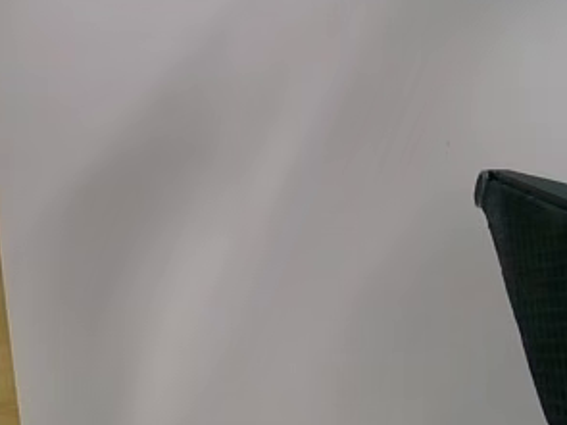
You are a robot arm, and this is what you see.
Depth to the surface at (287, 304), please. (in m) Roughly 0.168 metres.
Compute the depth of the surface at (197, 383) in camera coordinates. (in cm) Roughly 15.8 centimetres.
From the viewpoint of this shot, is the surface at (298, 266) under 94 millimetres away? No.
